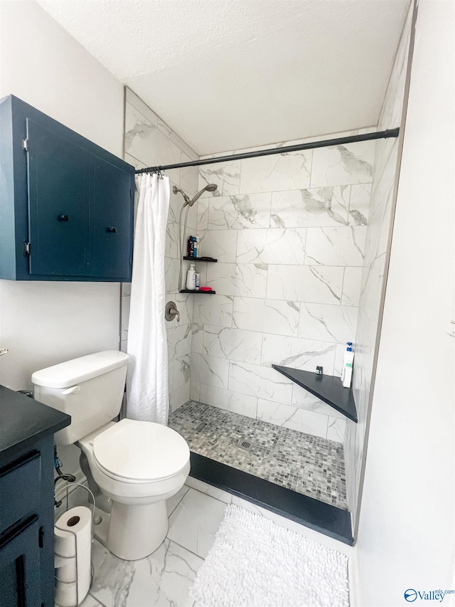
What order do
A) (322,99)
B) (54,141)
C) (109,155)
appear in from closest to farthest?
1. (54,141)
2. (109,155)
3. (322,99)

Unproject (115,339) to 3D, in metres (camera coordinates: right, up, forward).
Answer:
(-0.74, -0.24, 1.59)

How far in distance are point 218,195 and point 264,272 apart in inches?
32.7

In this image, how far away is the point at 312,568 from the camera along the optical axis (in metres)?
1.11

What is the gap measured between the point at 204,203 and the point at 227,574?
2449 mm

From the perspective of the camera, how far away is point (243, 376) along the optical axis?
2189 millimetres

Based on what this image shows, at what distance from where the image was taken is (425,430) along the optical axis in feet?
1.66

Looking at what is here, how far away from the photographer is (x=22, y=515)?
69 cm

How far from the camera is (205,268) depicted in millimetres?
2291

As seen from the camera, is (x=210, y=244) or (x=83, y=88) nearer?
(x=83, y=88)

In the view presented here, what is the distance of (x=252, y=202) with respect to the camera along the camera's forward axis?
2.08 meters

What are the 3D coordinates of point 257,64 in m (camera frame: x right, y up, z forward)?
(0.16, 1.29, 1.30)

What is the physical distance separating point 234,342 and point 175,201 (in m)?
1.33

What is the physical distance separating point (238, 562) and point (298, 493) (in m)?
0.46

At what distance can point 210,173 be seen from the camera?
7.28 ft

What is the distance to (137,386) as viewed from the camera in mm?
1530

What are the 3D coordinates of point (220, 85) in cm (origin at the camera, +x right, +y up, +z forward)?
(-5, 132, 147)

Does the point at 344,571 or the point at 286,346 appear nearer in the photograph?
the point at 344,571

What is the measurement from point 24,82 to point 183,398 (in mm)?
2322

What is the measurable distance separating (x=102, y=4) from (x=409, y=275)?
166cm

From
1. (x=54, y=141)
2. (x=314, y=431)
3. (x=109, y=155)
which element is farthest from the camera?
(x=314, y=431)

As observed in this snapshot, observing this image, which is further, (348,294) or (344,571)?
(348,294)

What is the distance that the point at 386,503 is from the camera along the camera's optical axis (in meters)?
0.71
